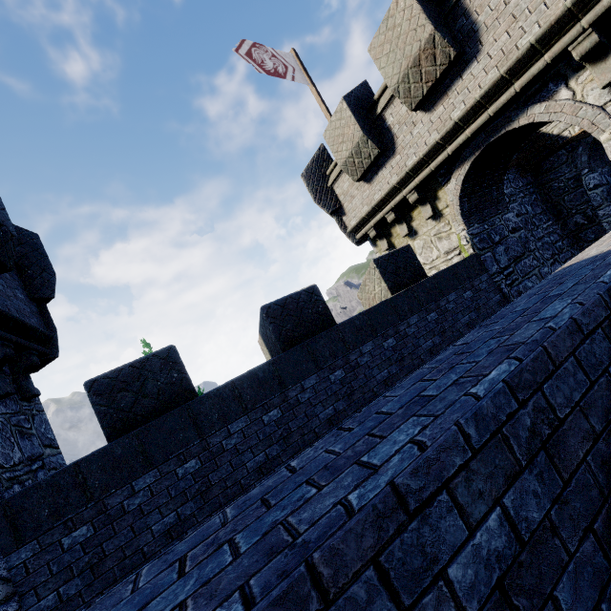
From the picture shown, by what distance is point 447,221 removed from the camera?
321 inches

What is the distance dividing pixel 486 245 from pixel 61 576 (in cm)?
972

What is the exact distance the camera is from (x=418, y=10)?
5.91 meters

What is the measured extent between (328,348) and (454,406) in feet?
12.4

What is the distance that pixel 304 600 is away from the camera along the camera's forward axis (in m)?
1.10

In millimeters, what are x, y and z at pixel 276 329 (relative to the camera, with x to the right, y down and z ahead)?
(-558, 466, 5852)

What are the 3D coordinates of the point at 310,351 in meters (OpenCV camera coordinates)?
(0.09, 0.80, 5.30)

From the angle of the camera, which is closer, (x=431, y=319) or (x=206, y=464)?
(x=206, y=464)

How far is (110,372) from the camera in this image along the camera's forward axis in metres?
4.69

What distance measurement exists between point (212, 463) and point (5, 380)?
12.5ft

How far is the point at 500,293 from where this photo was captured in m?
7.55

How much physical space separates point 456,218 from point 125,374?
806 cm

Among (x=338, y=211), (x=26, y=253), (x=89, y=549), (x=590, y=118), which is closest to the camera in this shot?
(x=89, y=549)

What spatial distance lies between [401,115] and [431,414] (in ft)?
26.6

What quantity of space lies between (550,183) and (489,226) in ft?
24.1

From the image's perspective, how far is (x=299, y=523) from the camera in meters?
1.34

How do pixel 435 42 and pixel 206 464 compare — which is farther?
pixel 435 42

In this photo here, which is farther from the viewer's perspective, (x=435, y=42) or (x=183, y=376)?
(x=435, y=42)

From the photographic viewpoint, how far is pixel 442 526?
1.37 meters

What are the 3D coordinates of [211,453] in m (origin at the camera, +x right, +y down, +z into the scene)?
(-1.33, 2.10, 4.32)

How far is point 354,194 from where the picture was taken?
9.92 m

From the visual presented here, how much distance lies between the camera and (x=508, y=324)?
269 centimetres

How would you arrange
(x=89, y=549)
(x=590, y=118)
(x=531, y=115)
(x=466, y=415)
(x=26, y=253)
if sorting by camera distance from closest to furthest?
(x=466, y=415) < (x=89, y=549) < (x=590, y=118) < (x=531, y=115) < (x=26, y=253)
